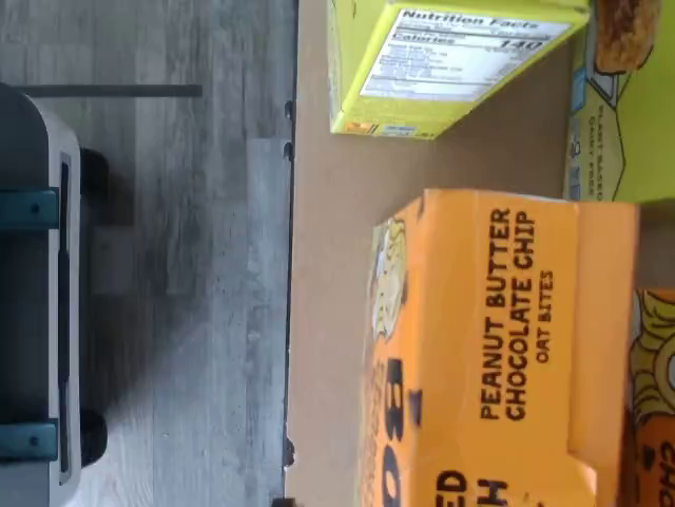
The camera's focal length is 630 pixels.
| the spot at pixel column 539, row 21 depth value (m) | 0.153 |
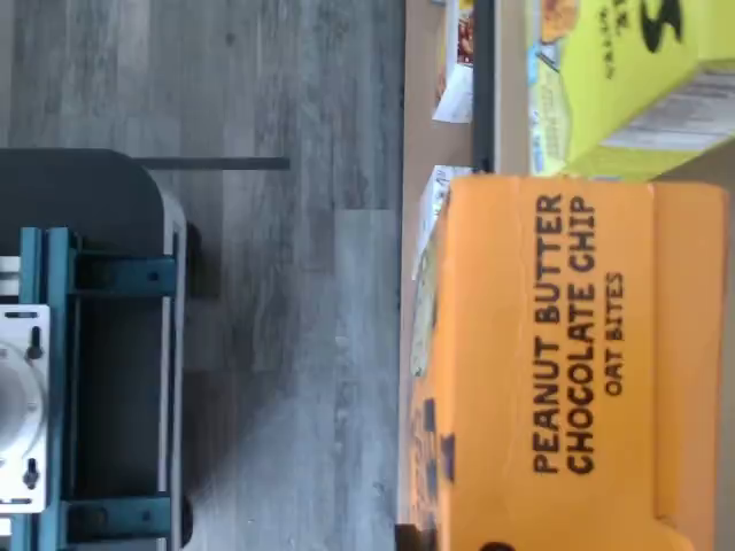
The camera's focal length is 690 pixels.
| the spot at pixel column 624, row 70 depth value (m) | 0.241 |
